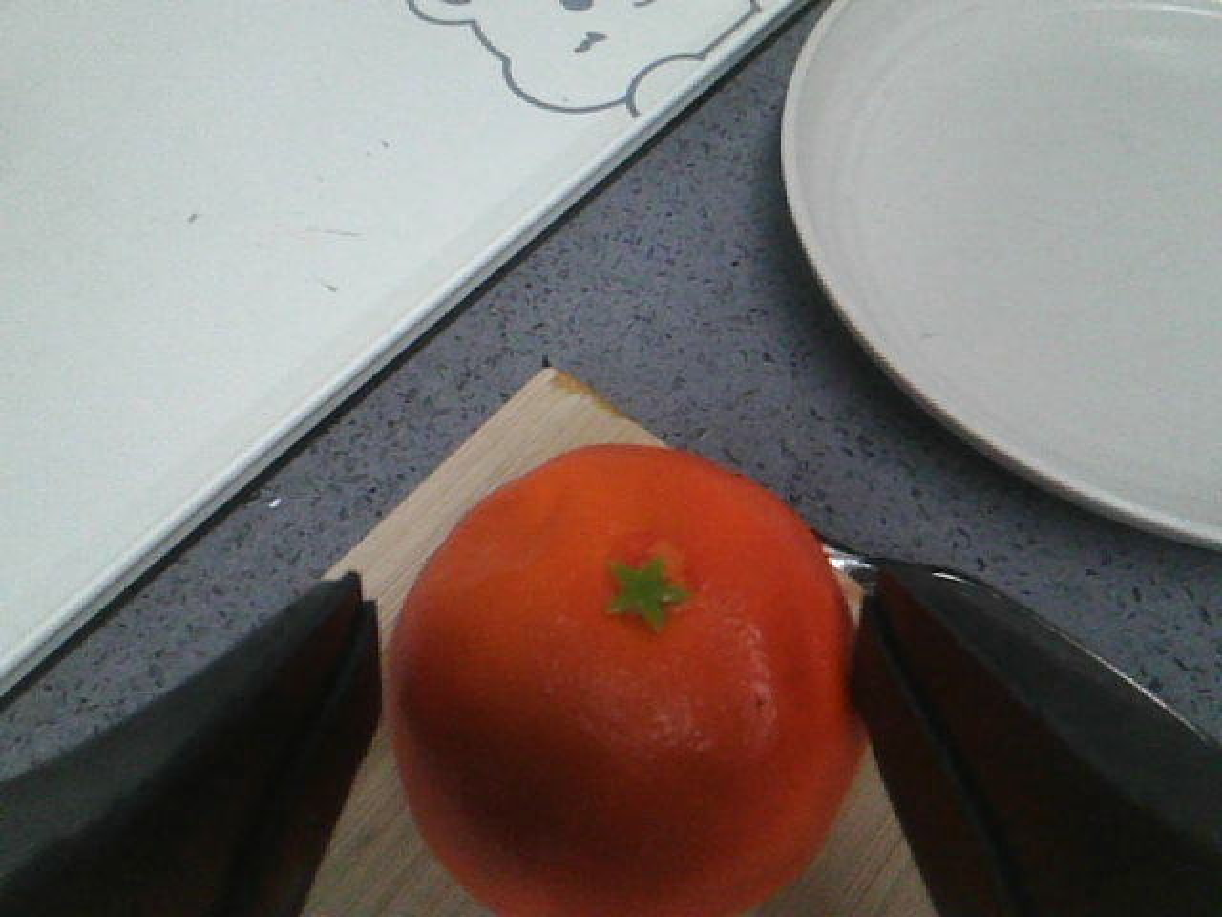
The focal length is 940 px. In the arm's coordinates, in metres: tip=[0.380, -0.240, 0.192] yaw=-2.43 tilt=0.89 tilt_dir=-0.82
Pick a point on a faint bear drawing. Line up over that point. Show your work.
Faint bear drawing: at (575, 56)
Where the gripper would land: (608, 687)
Gap right in the picture: about -0.014 m
Gap up in the picture: about 0.192 m
Picture right, in the arm's axes = (cos(yaw), sin(yaw)) = (cos(-2.43), sin(-2.43)) = (-0.757, -0.653)
Picture up, in the arm's axes = (-sin(yaw), cos(yaw)) = (0.653, -0.757)
Move = gap right * picture right + gap up * picture up = -0.014 * (-0.757, -0.653) + 0.192 * (0.653, -0.757) = (0.136, -0.136) m
Target = tip + move = (0.380, -0.240) + (0.136, -0.136) = (0.516, -0.376) m
Distance to move = sqrt(0.136^2 + (-0.136)^2) = 0.192 m
Lined up before the move (within 0.02 m)? 0.192 >= 0.02, so no
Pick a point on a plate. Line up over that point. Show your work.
Plate: at (1003, 163)
Where the gripper would land: (608, 687)
Gap right in the picture: about 0.096 m
Gap up in the picture: about 0.150 m
Picture right, in the arm's axes = (cos(yaw), sin(yaw)) = (cos(-2.43), sin(-2.43)) = (-0.757, -0.653)
Picture up, in the arm's axes = (-sin(yaw), cos(yaw)) = (0.653, -0.757)
Move = gap right * picture right + gap up * picture up = 0.096 * (-0.757, -0.653) + 0.150 * (0.653, -0.757) = (0.025, -0.176) m
Target = tip + move = (0.380, -0.240) + (0.025, -0.176) = (0.405, -0.416) m
Distance to move = sqrt(0.025^2 + (-0.176)^2) = 0.178 m
Lined up before the move (within 0.02 m)? 0.178 >= 0.02, so no
